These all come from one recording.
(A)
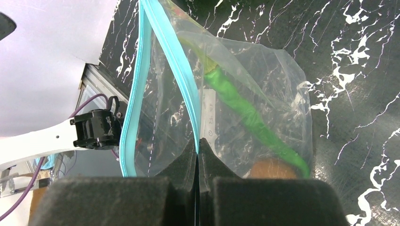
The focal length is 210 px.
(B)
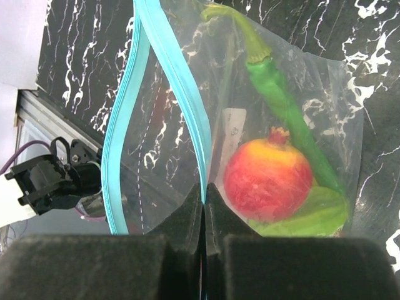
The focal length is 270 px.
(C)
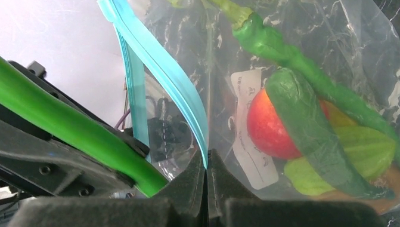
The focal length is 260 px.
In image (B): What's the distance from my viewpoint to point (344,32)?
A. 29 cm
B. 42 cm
A.
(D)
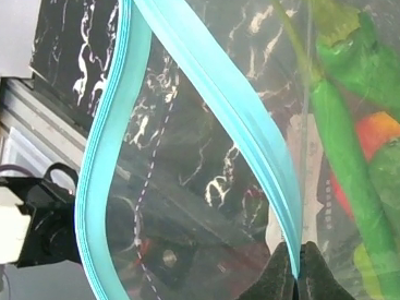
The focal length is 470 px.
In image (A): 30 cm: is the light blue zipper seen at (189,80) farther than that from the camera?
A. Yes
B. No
B.
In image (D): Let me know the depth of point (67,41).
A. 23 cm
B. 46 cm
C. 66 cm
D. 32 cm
C.
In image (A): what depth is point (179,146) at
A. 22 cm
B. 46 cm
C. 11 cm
B.
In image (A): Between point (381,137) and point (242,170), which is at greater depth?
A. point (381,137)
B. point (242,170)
B.
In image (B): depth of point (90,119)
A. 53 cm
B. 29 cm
A.
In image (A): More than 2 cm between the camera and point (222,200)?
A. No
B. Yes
B.
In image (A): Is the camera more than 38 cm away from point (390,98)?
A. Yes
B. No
B.
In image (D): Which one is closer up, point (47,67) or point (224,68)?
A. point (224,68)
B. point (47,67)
A.
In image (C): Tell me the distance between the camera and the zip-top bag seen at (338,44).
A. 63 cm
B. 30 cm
B.
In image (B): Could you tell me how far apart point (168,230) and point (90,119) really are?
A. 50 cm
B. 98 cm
A.
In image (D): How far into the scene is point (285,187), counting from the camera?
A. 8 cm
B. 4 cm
A.
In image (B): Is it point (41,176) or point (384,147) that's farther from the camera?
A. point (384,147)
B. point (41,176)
B.
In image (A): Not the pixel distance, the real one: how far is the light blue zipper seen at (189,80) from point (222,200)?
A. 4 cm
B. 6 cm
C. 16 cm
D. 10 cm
D.
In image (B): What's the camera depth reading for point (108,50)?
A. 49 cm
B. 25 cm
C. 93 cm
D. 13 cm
A.
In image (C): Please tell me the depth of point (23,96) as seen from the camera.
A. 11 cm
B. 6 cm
A.
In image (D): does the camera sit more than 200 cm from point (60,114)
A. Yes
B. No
B.
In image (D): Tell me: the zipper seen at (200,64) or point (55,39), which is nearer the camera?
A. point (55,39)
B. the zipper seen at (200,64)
B.
